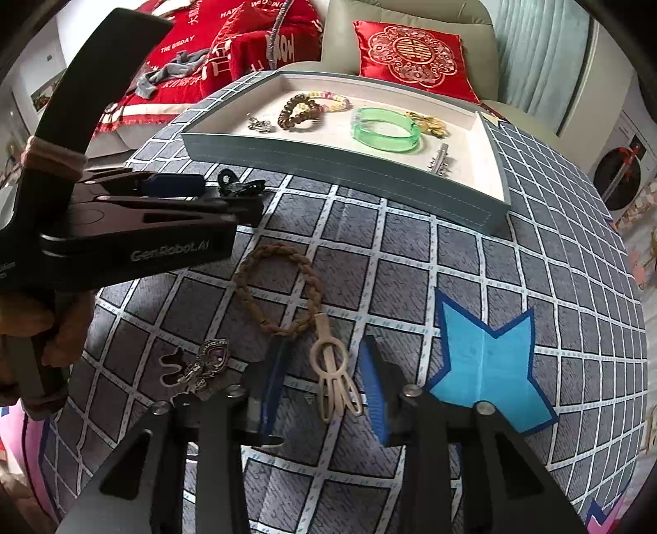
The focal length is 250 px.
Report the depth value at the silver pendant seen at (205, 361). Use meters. 0.119 meters.
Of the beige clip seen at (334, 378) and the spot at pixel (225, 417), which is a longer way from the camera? The beige clip seen at (334, 378).
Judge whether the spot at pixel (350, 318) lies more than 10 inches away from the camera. No.
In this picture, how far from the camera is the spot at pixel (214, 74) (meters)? 0.600 meters.
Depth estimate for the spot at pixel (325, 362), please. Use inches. 4.8 inches.
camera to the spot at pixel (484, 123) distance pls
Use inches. 8.2 inches.
